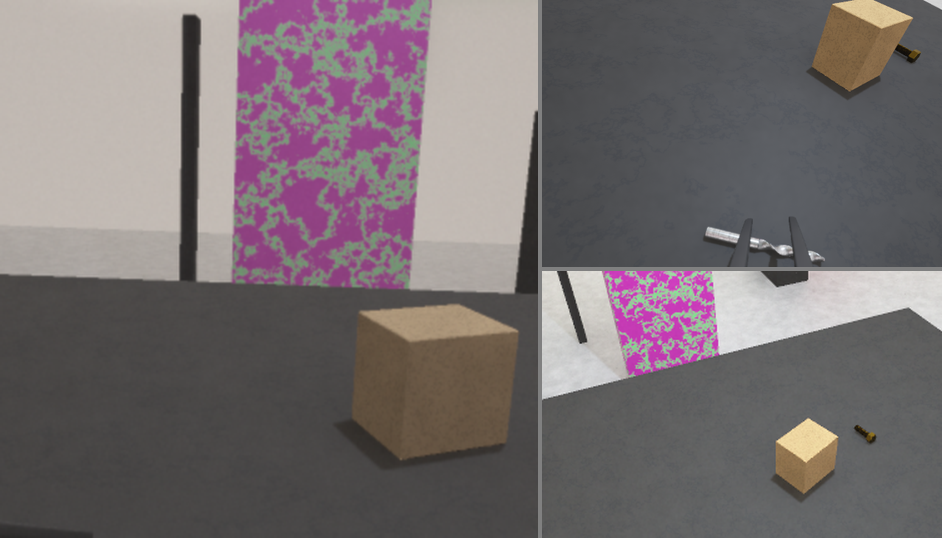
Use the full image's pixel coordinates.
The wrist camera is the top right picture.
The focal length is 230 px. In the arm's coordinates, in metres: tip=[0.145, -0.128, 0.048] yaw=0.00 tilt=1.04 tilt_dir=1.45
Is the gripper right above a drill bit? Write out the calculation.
Drill bit: pixel (755, 244)
Where the gripper would land if lowered straight down: (763, 237)
Offset right in the image ≈ -0.007 m
Offset up in the image ≈ -0.007 m
Image right, in the arm's axes = (cos(yaw), sin(yaw)) = (cos(0.00), sin(0.00)) = (1.000, 0.000)
Image up, in the arm's axes = (-sin(yaw), cos(yaw)) = (0.000, 1.000)
Move = offset right · image right + offset up · image up = -0.007 · (1.000, 0.000) + (-0.007) · (0.000, 1.000) = (-0.007, -0.007) m
Goal = tip + move = (0.145, -0.128) + (-0.007, -0.007) = (0.138, -0.135) m
Length of the move = √((-0.007)² + (-0.007)²) = 0.010 m
Lined up (within 0.02 m)? 0.010 < 0.02, so yes
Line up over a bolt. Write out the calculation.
Bolt: pixel (908, 53)
Where the gripper would land if lowered straight down: (763, 237)
Offset right in the image ≈ 0.259 m
Offset up in the image ≈ 0.333 m
Image right, in the arm's axes = (cos(yaw), sin(yaw)) = (cos(0.00), sin(0.00)) = (1.000, 0.000)
Image up, in the arm's axes = (-sin(yaw), cos(yaw)) = (0.000, 1.000)
Move = offset right · image right + offset up · image up = 0.259 · (1.000, 0.000) + 0.333 · (0.000, 1.000) = (0.259, 0.333) m
Goal = tip + move = (0.145, -0.128) + (0.259, 0.333) = (0.404, 0.205) m
Length of the move = √(0.259² + 0.333²) = 0.422 m
Lined up to begin with (within 0.02 m)? 0.422 ≥ 0.02, so no
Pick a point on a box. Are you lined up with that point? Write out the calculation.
Box: pixel (859, 41)
Where the gripper would land if lowered straight down: (763, 237)
Offset right in the image ≈ 0.108 m
Offset up in the image ≈ 0.218 m
Image right, in the arm's axes = (cos(yaw), sin(yaw)) = (cos(0.00), sin(0.00)) = (1.000, 0.000)
Image up, in the arm's axes = (-sin(yaw), cos(yaw)) = (0.000, 1.000)
Move = offset right · image right + offset up · image up = 0.108 · (1.000, 0.000) + 0.218 · (0.000, 1.000) = (0.108, 0.218) m
Goal = tip + move = (0.145, -0.128) + (0.108, 0.218) = (0.253, 0.090) m
Length of the move = √(0.108² + 0.218²) = 0.243 m
Lined up (within 0.02 m)? 0.243 ≥ 0.02, so no
